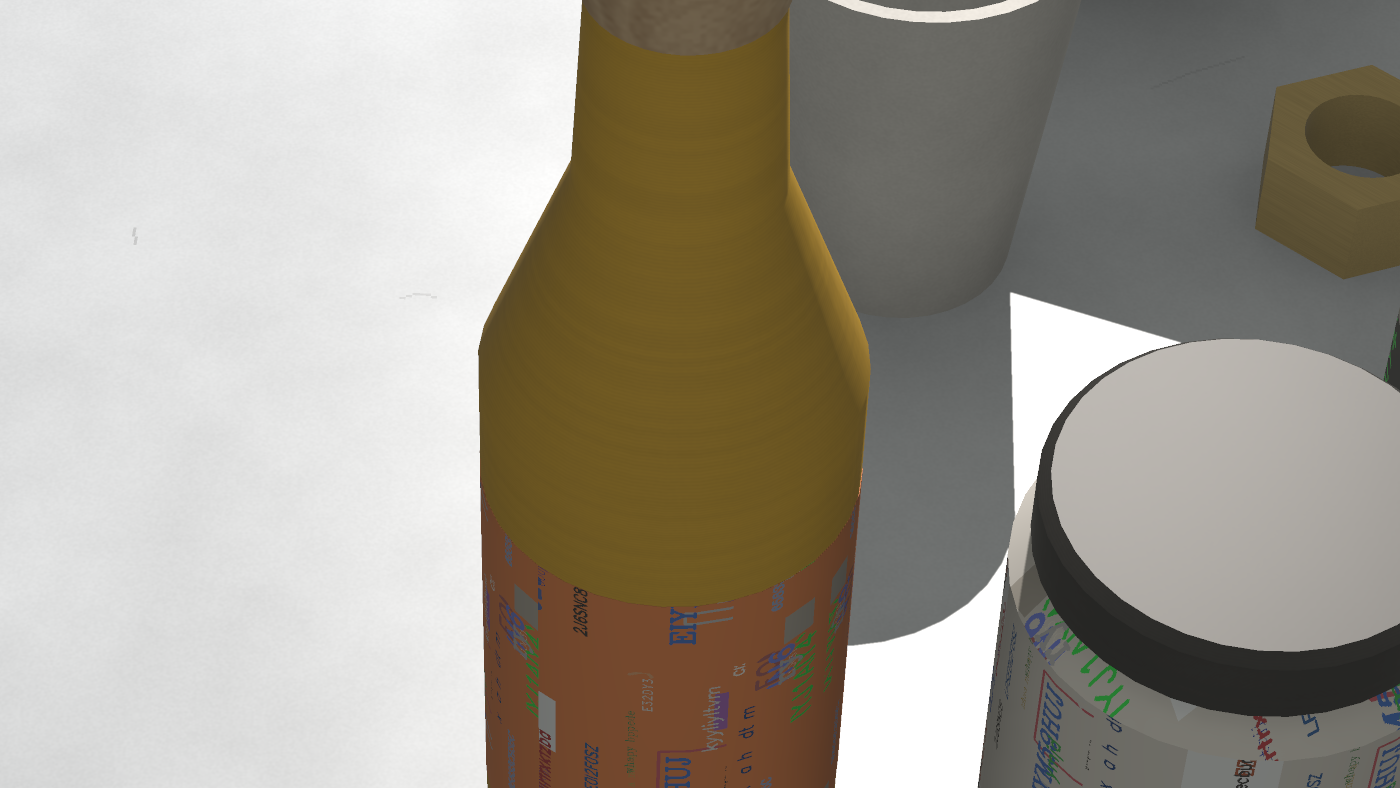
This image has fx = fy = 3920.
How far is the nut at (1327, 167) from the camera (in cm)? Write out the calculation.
Actual size ≈ 4.2 cm
Edge pixels: (1327, 75), (1327, 269)
Apparent size = 269 - 75 = 194 px
Depth = focal length · actual size / apparent size = 3920 · 4.2 / 194 = 84.9 cm
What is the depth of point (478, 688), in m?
0.730
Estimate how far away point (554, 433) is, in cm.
57.9
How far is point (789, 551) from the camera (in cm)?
59.5
